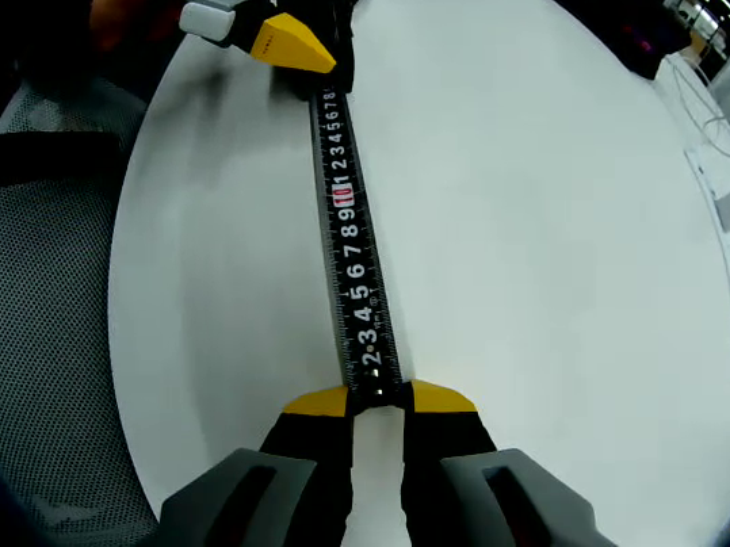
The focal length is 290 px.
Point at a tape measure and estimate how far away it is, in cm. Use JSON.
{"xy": [363, 322], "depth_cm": 11.4}
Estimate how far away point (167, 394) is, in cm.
12.1
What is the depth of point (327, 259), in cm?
14.1
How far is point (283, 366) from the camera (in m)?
0.128
